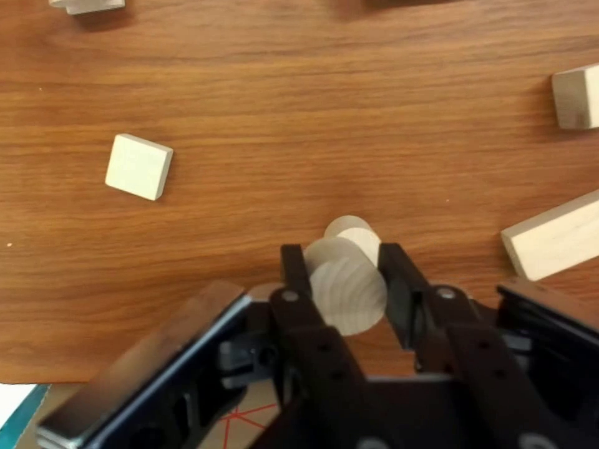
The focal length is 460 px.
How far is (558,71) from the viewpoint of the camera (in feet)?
0.832

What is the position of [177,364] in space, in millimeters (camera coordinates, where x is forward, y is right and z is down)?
(96, -26, 30)

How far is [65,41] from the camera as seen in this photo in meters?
0.249

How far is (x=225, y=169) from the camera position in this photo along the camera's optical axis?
10.39 inches

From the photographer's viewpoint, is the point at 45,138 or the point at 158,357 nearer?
the point at 158,357

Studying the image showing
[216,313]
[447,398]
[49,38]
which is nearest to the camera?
[447,398]

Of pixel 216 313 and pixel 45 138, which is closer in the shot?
pixel 216 313

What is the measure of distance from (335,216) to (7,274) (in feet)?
0.688

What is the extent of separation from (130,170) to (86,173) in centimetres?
3.5

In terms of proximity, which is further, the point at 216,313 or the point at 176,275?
the point at 176,275

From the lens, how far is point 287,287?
0.130m

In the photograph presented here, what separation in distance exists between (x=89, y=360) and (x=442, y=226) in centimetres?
23.8

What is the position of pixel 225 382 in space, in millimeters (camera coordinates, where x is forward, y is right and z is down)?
(118, -19, 41)

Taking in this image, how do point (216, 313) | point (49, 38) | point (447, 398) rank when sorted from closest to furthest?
point (447, 398)
point (216, 313)
point (49, 38)

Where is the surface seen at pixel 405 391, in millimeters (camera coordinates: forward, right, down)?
(94, 21, 34)

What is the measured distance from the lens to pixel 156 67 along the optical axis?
9.94 inches

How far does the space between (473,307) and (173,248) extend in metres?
0.194

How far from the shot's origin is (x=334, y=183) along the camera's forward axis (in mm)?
265

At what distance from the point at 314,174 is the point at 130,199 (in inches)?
4.37

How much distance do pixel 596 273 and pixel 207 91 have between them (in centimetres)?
24.5

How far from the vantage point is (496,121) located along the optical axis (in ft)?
0.849

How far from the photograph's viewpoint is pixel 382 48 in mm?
252

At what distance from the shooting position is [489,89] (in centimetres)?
25.6
